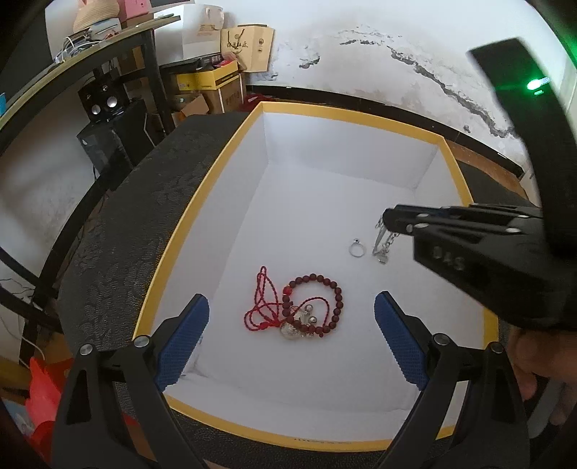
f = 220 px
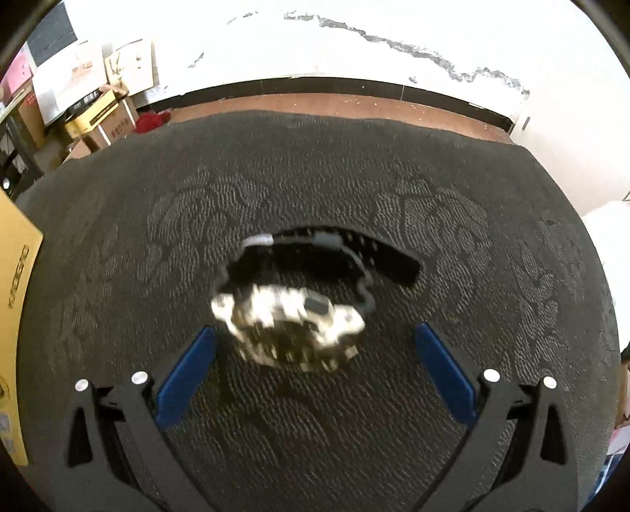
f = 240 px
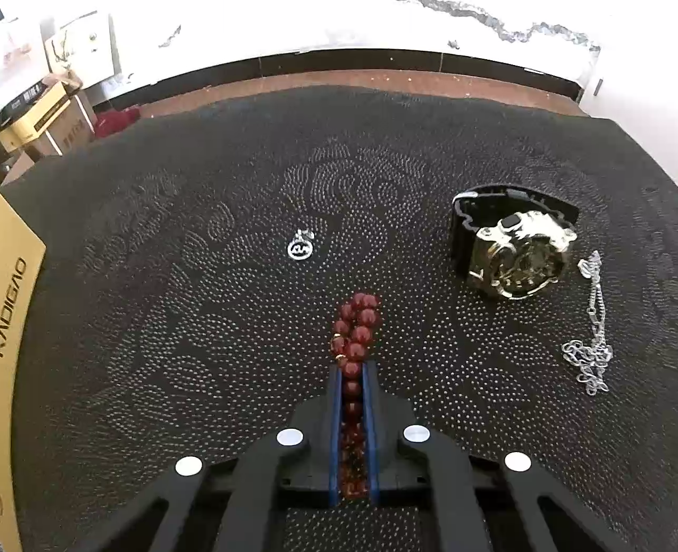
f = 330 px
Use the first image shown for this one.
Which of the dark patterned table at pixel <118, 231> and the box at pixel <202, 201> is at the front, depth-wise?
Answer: The box
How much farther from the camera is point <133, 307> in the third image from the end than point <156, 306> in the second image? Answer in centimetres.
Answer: 9.1 cm
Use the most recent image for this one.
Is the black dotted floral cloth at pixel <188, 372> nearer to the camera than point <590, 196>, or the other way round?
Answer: The black dotted floral cloth at pixel <188, 372>
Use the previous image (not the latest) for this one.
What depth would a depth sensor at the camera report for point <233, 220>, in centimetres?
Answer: 14.0 cm
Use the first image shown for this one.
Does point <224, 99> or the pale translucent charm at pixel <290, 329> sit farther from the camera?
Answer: Point <224, 99>
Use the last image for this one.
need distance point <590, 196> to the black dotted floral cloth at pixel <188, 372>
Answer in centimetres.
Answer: 30.4 cm
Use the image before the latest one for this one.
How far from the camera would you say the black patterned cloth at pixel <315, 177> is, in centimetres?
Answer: 15.7 cm
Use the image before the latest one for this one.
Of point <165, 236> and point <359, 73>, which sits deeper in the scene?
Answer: Point <359, 73>
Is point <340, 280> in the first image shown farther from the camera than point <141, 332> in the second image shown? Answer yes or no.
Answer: Yes
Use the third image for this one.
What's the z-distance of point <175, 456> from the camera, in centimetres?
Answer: 11.7 cm
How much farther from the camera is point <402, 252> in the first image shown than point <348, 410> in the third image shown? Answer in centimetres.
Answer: 13.3 cm
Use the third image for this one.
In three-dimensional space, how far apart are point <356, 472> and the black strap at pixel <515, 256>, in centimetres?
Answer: 11.8 cm
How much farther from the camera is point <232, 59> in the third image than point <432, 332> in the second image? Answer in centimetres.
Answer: 102.0 cm
